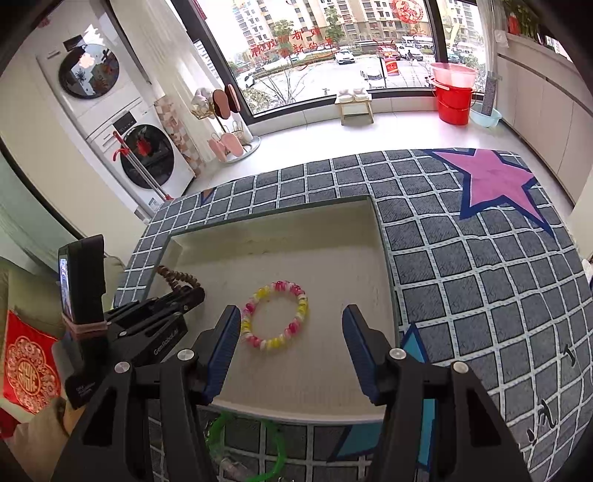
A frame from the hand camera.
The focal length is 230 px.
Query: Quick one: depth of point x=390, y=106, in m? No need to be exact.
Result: 1.42 m
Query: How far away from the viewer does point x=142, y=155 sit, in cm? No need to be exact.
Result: 121 cm
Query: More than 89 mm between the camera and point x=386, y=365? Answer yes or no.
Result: no
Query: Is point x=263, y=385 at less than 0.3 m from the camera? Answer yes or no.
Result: yes
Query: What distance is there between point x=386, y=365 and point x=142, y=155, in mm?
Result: 1706 mm
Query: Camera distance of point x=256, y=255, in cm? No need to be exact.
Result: 27 cm
